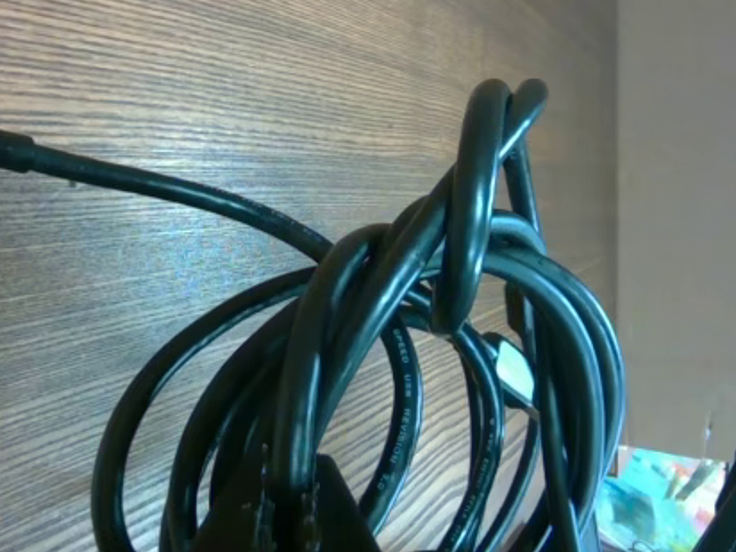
how far is pixel (95, 13) from pixel (284, 84) in real life
Measure in m. Tell me briefly. Around 0.10 meters.
Depth of pixel (713, 377) from the viewer in m? Tell me briefly. Approximately 0.82 meters.
What's the camera's distance to pixel (54, 65) in m? Tell me briefly. Estimated at 0.17 meters.
Which is farther out, pixel (33, 238) or pixel (284, 84)? Answer in a sentence. That's pixel (284, 84).
Tell me if pixel (224, 434) is farther away than pixel (618, 292). no
Pixel (54, 65) is how far from pixel (618, 292) in m? Answer in a sentence. My estimate is 0.83 meters.
